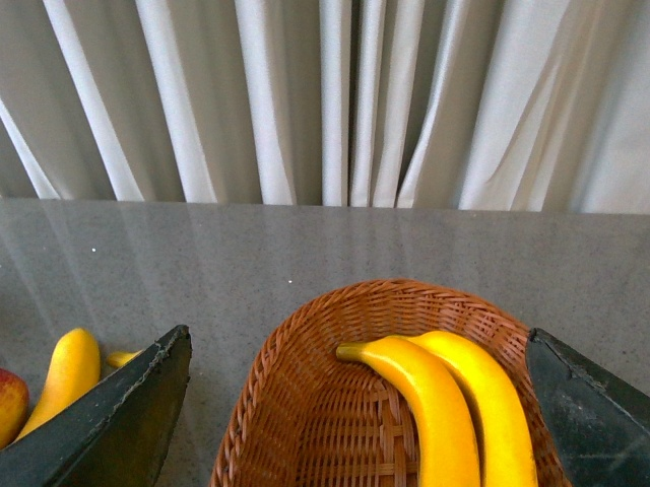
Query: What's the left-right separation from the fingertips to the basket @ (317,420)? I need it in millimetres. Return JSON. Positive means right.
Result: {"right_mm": -15}
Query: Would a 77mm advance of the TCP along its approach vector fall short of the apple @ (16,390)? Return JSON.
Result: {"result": true}
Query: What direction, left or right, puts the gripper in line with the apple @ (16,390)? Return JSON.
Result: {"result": "left"}
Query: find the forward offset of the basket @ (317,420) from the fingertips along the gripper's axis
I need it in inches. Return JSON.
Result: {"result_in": 5.4}
